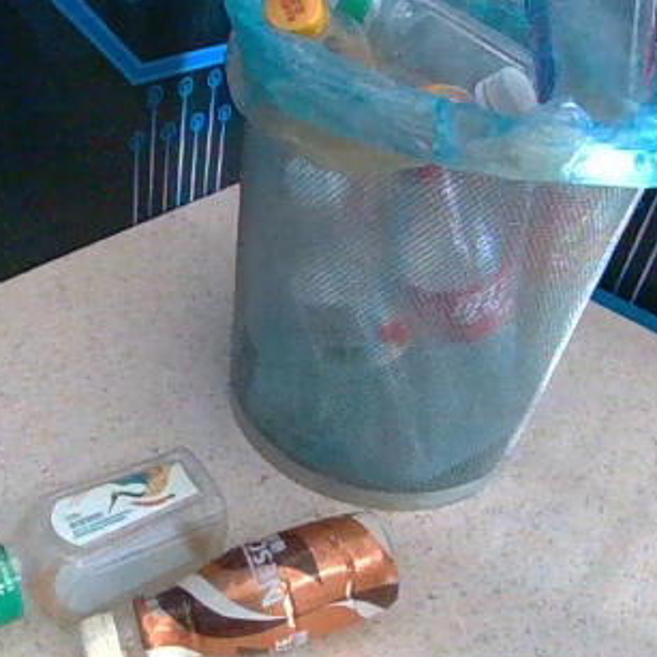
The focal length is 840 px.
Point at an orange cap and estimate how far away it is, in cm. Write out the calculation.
Position in the image: (298, 11)
Endpoints: (266, 8), (326, 8)
Span in pixels = 326 − 266 = 60 px
Actual span ≈ 3.0 cm
Depth = focal length × actual span ÷ span in pixels = 840 × 3.0 ÷ 60 = 42.0 cm
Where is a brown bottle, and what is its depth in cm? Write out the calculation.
Position in the image: (317, 578)
Endpoints: (86, 654), (390, 556)
Span in pixels = √((390 − 86)² + (654 − 556)²) = 319 px
Actual span ≈ 16.0 cm
Depth = focal length × actual span ÷ span in pixels = 840 × 16.0 ÷ 319 = 42.1 cm
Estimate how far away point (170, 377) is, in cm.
61.4
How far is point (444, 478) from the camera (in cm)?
53.7
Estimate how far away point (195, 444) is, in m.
0.564
